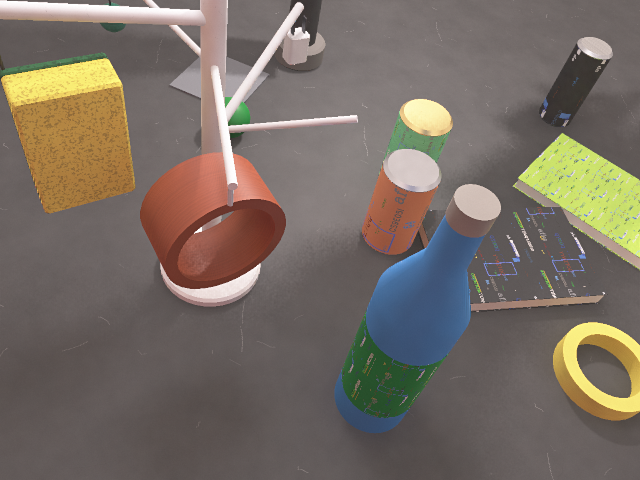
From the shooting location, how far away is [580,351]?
66.7 centimetres

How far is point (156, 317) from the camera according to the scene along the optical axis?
2.005ft

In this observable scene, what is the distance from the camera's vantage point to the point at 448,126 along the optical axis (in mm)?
689

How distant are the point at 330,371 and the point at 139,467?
20.4cm

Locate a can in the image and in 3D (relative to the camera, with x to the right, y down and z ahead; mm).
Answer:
[400, 200], at (88, -43, 632)

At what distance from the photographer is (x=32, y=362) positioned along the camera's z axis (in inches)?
22.09

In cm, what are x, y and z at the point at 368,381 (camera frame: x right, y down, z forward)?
(4.2, 12.2, 49.8)

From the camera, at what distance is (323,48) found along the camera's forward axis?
0.906 m

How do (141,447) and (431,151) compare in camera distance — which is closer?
(141,447)

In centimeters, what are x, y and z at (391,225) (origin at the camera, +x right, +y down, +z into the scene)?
(8.2, -1.7, 66.5)

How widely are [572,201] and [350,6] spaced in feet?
1.771

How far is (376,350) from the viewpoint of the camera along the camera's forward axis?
0.463 meters

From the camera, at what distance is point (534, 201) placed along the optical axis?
31.92 inches

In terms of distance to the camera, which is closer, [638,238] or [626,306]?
[626,306]

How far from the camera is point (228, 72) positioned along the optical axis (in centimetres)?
87.8

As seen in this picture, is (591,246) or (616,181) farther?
(616,181)

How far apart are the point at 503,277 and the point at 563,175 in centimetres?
23.3

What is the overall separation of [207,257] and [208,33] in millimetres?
167
